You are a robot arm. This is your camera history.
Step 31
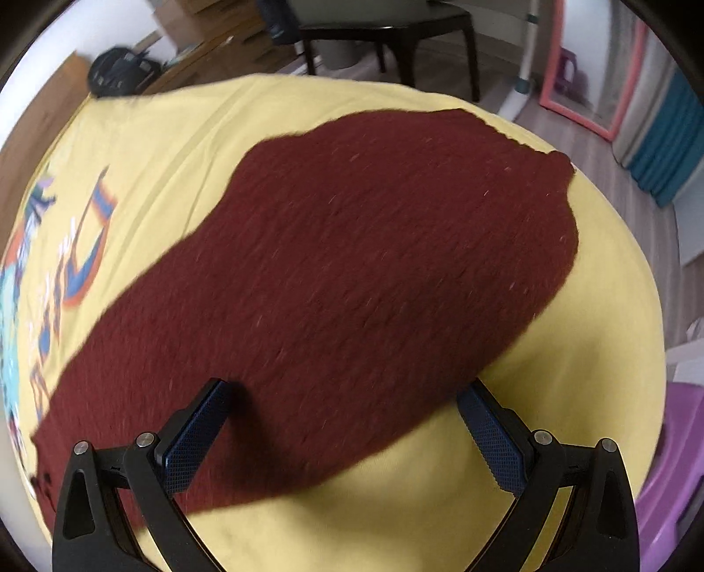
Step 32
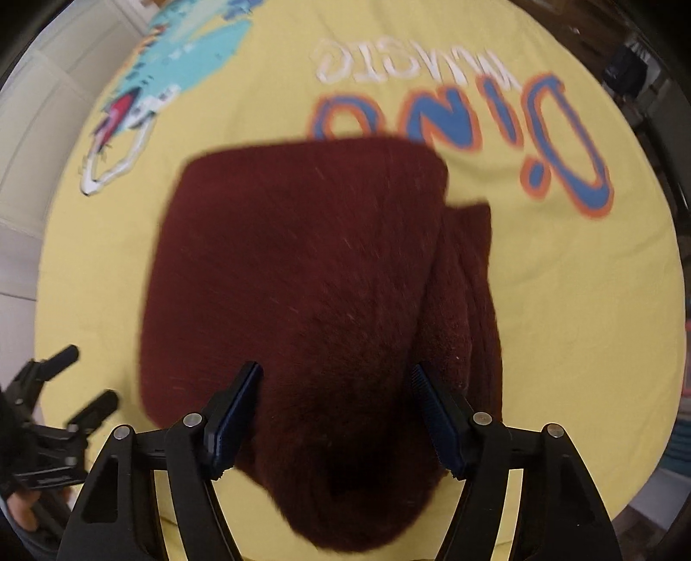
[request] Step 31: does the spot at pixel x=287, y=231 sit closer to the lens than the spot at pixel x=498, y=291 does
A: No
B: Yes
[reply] A
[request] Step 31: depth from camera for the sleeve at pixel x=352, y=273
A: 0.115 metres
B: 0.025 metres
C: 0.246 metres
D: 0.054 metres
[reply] A
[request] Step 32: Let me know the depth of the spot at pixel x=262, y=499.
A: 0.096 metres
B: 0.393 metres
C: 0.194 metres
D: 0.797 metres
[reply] C
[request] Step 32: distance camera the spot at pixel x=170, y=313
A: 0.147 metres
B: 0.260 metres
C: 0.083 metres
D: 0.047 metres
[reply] A
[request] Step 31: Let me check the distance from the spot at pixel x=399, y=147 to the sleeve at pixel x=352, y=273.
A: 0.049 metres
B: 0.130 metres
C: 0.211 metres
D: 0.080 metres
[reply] D
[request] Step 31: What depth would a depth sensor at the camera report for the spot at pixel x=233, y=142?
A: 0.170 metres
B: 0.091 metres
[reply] A
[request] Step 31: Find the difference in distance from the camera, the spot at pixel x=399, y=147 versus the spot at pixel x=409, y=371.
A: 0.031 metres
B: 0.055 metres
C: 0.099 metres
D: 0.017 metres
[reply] A
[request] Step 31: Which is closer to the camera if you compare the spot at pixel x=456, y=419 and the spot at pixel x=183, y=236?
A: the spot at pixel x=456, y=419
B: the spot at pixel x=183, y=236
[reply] A
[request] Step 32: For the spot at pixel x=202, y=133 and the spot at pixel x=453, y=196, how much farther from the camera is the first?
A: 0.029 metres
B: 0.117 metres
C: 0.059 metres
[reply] C
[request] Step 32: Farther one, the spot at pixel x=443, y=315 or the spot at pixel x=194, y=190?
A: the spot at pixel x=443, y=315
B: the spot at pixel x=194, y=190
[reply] B
